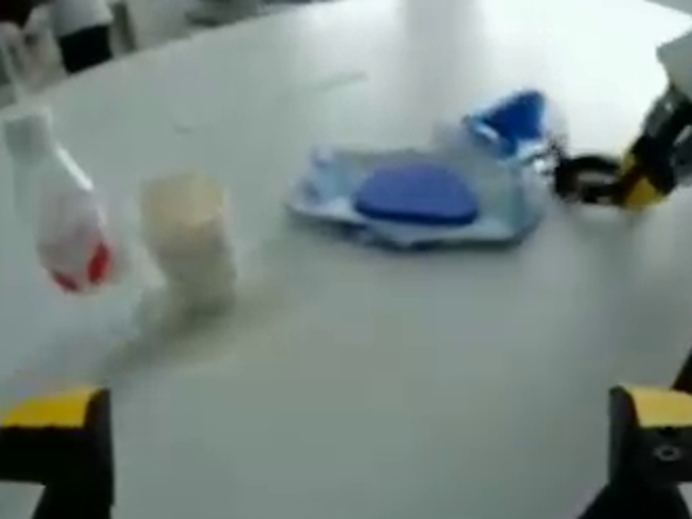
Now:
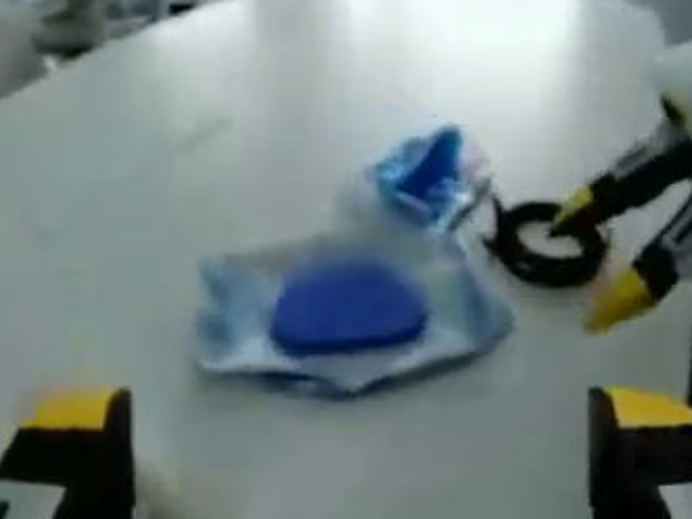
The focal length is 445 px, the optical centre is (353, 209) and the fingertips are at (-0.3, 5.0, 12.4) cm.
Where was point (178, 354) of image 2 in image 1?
[280, 206]
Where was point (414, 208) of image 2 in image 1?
[488, 137]
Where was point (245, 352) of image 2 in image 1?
[332, 206]
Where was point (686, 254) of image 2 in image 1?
[685, 172]
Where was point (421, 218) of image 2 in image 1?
[493, 147]
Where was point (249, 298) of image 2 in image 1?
[343, 174]
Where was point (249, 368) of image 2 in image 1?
[333, 217]
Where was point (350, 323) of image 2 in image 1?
[416, 203]
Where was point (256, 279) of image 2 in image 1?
[351, 164]
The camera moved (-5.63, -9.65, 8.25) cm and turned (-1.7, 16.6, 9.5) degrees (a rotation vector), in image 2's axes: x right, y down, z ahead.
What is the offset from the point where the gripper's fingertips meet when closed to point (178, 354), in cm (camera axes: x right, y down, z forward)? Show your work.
In image 1: (280, 206)
Lens distortion: too large to triangulate
Depth ~ 28.9 cm
Right of the camera ~ -12.5 cm
Down from the camera ~ 10.4 cm
From the fingertips = (right, down, depth) - fingertips = (-12.5, 10.4, 28.9) - (-0.3, 5.0, 12.4) = (-12.2, 5.4, 16.5) cm
Is that point where the fingertips would close? no
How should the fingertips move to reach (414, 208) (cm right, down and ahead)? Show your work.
In image 1: (488, 137)
Lens distortion: small
Without the rotation = (488, 137) rotated by (1.7, -16.6, -9.5) degrees = (342, 116)
Shift in y = 116 - 208 = -92 px
Pixels from centre = 116 - 209 = -93 px
Depth = (focal length * move down - pixels from centre * move ahead) / shift = (445 * (-9.65) - (-93) * 8.25) / (-92) = (-4294.25 - (-767.25)) / (-92) = -3527 / (-92) = 38.3 cm
Right of the camera = (x - centre x) * depth / focal length = (414 - 353) * 38.3 / 445 = 5.3 cm
Down from the camera = (y - centre y) * depth / focal length = (208 - 209) * 38.3 / 445 = -0.1 cm
From the fingertips = (right, down, depth) - fingertips = (5.3, -0.1, 38.3) - (-0.3, 5.0, 12.4) = (5.6, -5.1, 25.9) cm
Is that point where the fingertips would close? no
